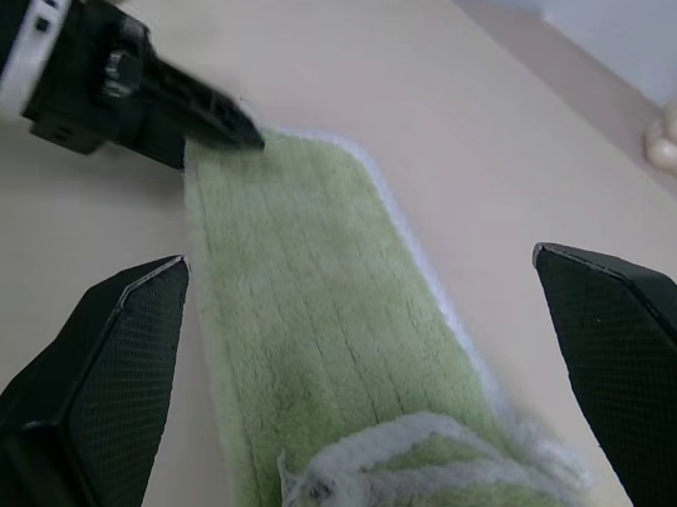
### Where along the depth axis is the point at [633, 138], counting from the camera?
About 19.6 in from the camera.

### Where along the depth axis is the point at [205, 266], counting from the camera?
About 8.4 in from the camera.

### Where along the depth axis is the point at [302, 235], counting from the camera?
About 9.6 in from the camera.

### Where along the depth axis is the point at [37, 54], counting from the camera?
About 7.0 in from the camera.

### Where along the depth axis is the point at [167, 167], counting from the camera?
About 9.9 in from the camera.

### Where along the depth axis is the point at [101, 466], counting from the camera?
About 2.4 in from the camera.

